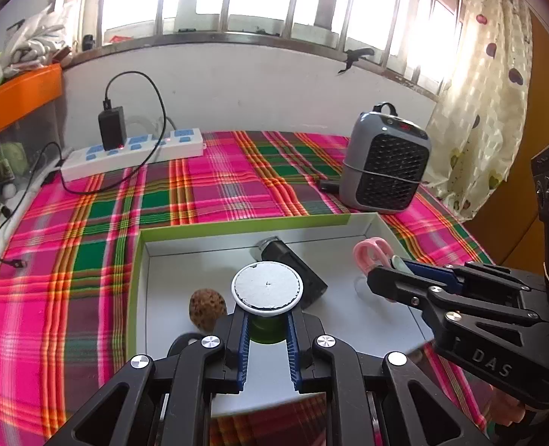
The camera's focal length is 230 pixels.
1. Say whether the walnut at (207, 308) is located less than 7 cm from the camera that shot this.
(A) Yes (B) No
(B)
2. What distance separates the white box at (376, 222) from the walnut at (207, 308)?
(A) 19.4 cm (B) 32.4 cm
(A)
3. distance camera pixel (245, 405)
(A) 23.8 cm (B) 11.7 cm
(B)
4. Estimate depth: the white box at (376, 222).
(A) 24.0 cm (B) 9.7 cm (C) 15.2 cm
(A)
5. Need the closer of pixel (293, 186) and pixel (248, 72) to the camera.
(A) pixel (248, 72) (B) pixel (293, 186)
(B)
